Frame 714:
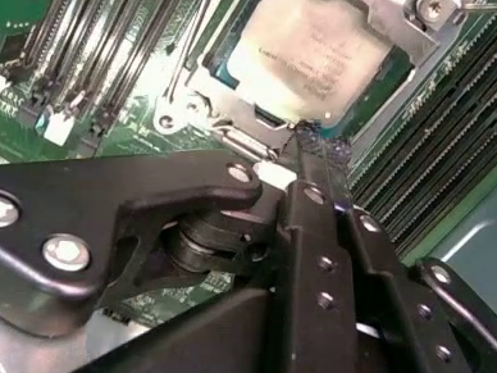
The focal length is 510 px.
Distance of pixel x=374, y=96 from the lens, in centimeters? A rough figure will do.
About 17 cm
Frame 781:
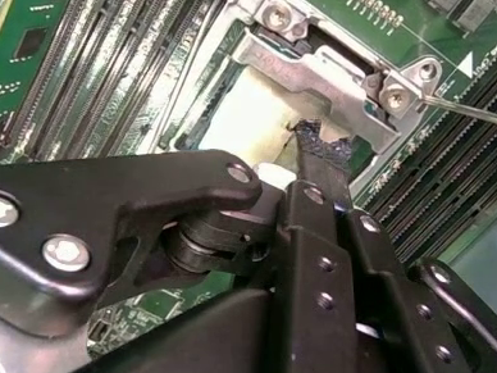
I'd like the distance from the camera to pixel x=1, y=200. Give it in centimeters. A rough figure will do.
About 7 cm
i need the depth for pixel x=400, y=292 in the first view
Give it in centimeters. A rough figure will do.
About 9 cm
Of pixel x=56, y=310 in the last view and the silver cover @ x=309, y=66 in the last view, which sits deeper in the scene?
The silver cover @ x=309, y=66 in the last view
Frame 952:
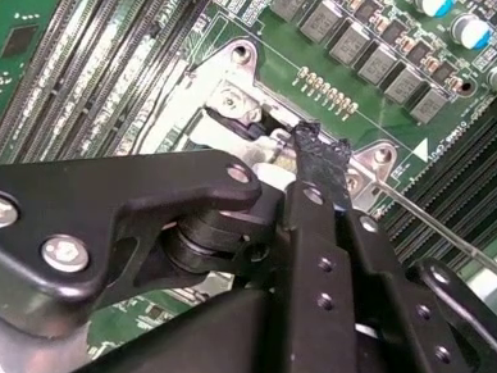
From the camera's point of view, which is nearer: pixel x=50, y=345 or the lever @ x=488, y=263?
Pixel x=50, y=345
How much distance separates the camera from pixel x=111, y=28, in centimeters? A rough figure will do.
About 15 cm
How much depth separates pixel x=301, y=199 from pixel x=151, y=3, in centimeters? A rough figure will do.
About 3 cm
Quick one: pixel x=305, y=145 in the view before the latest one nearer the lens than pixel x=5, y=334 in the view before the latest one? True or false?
False
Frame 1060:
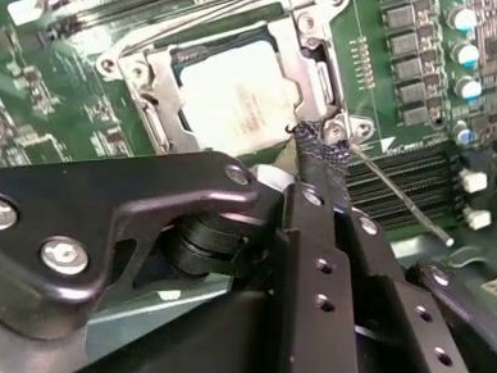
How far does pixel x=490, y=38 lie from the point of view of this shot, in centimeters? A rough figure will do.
About 20 cm
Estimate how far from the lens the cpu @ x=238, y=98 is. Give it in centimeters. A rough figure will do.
About 20 cm
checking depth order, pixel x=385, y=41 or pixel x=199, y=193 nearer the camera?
Pixel x=199, y=193
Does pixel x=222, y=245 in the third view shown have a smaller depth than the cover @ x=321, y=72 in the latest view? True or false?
True
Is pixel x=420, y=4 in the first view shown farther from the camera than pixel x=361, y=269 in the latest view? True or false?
True
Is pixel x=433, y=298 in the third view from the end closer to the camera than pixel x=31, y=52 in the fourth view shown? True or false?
True
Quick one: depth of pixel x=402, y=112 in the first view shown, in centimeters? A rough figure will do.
About 18 cm
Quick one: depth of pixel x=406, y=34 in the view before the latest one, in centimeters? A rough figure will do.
About 15 cm
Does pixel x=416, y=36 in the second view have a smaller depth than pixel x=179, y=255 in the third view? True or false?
False
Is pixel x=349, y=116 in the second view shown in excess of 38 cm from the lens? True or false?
False
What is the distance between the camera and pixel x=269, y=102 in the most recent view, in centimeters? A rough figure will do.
About 20 cm
